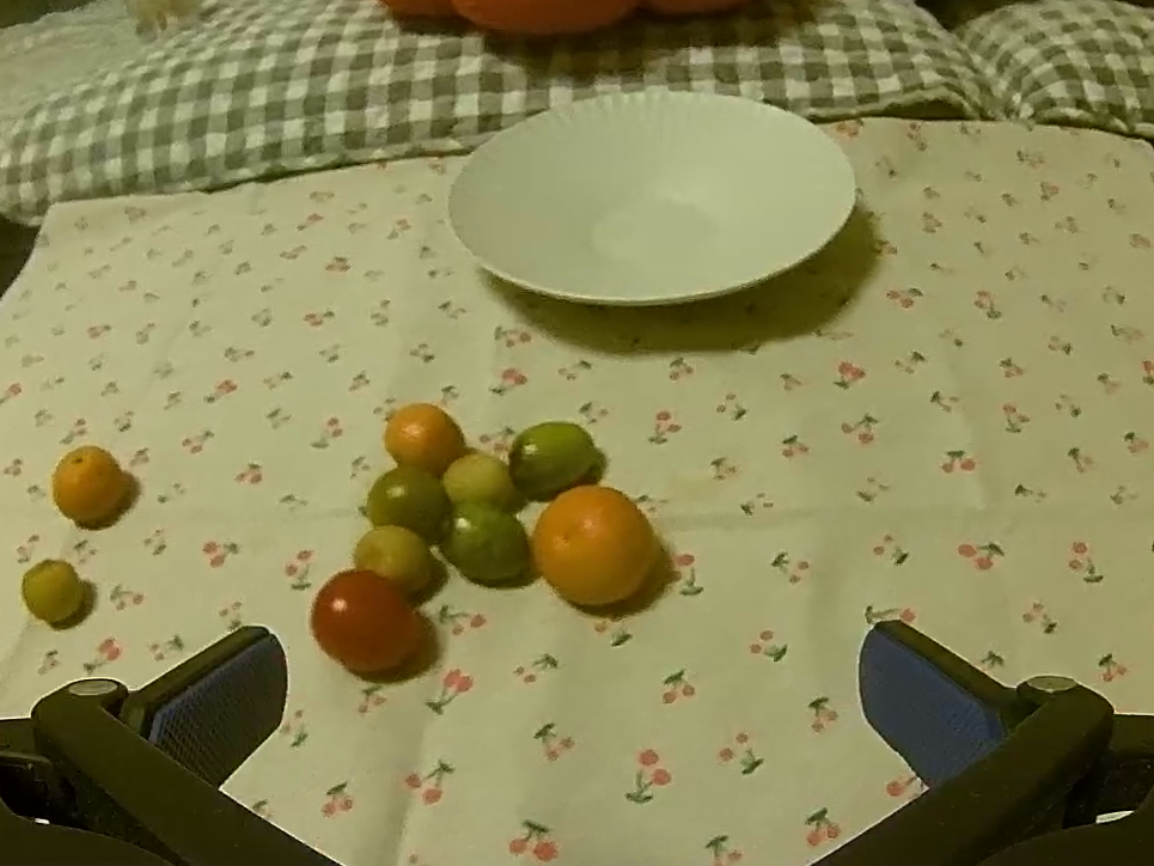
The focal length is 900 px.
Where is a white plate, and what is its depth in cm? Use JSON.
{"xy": [620, 197], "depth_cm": 49.5}
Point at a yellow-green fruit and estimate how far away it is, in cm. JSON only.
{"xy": [54, 592], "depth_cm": 32.1}
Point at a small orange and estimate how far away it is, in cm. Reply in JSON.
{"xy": [87, 485], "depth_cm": 35.8}
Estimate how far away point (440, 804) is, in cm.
25.9
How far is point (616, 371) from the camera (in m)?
0.40
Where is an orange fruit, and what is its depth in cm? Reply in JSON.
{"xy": [592, 543], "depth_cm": 29.7}
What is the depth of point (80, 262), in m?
0.55
